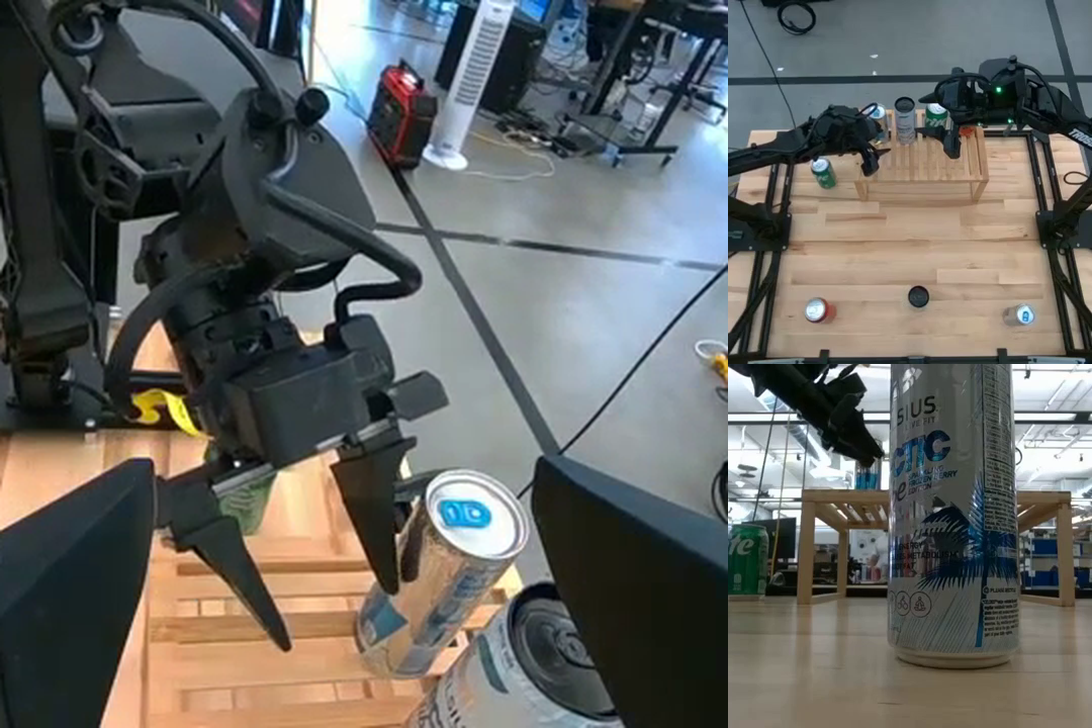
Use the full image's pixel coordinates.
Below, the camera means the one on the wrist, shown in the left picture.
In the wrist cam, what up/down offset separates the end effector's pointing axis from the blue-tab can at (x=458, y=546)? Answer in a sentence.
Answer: Go 0.129 m down.
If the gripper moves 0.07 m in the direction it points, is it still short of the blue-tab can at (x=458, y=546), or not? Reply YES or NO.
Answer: YES
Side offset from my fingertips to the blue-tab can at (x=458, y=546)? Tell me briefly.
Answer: 0.067 m right, approximately.
